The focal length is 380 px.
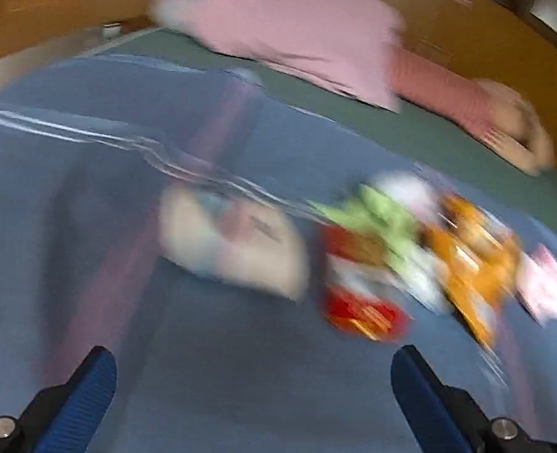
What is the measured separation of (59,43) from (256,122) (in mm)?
390

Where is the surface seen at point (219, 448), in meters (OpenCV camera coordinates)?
(-0.029, 0.116, 0.173)

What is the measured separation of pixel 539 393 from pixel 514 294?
0.143m

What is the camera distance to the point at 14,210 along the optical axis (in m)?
0.242

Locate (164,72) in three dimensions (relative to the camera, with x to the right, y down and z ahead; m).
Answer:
(-0.172, -0.239, 0.535)

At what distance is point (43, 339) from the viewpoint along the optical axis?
0.554 feet

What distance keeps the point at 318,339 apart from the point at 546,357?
11.49 inches

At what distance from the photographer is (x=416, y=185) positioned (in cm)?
37.5

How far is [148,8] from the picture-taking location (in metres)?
0.818

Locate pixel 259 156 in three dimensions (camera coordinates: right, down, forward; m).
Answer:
(-0.022, -0.081, 0.434)

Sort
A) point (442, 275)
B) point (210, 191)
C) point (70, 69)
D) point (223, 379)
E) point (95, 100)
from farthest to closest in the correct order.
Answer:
1. point (70, 69)
2. point (95, 100)
3. point (210, 191)
4. point (442, 275)
5. point (223, 379)

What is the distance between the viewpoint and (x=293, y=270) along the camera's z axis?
0.835 feet

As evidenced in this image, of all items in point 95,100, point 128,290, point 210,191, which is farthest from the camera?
point 95,100

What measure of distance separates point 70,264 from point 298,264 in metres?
0.155

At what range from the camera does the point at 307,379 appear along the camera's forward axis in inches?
8.92

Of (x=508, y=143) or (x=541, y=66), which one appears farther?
(x=541, y=66)

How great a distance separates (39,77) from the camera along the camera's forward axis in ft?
1.403

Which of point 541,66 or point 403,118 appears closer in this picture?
point 403,118

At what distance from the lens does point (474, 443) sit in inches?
2.53

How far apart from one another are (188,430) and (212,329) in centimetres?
7.1

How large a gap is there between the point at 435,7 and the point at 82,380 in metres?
1.527

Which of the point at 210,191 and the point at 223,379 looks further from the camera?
the point at 210,191

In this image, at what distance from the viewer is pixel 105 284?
8.94 inches
